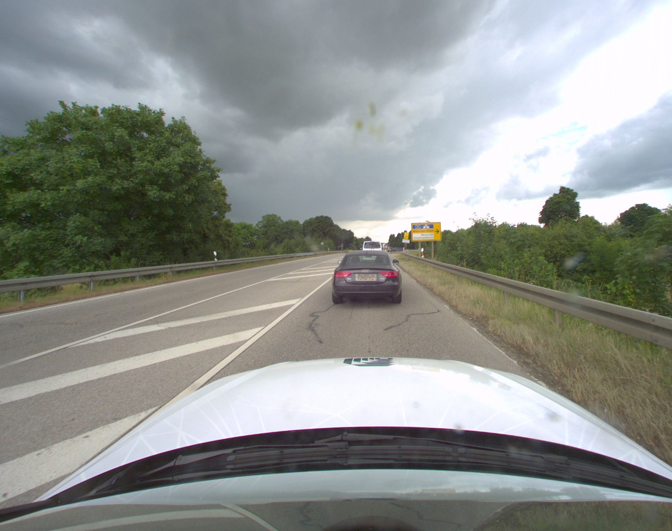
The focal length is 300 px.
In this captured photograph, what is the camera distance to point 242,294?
9.87 m

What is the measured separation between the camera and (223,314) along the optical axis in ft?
23.7

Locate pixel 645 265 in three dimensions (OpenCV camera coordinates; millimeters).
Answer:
(5567, 11, 4954)

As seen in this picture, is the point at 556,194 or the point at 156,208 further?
the point at 556,194

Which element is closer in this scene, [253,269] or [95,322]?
[95,322]

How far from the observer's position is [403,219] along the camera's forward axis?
24303mm

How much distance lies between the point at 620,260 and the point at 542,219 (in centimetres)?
2836

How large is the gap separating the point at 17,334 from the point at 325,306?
18.5ft

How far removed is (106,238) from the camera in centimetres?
1499

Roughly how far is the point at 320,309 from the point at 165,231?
16.2 m

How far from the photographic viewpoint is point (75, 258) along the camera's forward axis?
14.6 meters

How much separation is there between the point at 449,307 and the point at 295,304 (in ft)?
12.7

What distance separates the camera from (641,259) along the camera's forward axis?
4687mm

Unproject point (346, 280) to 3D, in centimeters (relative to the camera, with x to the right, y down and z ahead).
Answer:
(28, 34, 718)

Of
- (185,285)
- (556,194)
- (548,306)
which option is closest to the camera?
(548,306)

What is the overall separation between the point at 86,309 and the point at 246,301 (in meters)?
3.78

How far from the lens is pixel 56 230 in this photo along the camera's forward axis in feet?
46.8

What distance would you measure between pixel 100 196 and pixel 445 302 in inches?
619

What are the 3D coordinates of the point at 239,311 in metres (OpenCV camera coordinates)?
(-2.23, 1.04, 7.48)

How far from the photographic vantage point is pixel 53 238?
14.1m

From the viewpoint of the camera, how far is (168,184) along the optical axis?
16.7 m

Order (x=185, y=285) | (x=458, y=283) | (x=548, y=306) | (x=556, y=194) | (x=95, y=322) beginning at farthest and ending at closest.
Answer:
(x=556, y=194) → (x=185, y=285) → (x=458, y=283) → (x=95, y=322) → (x=548, y=306)

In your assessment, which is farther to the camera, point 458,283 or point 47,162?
point 47,162
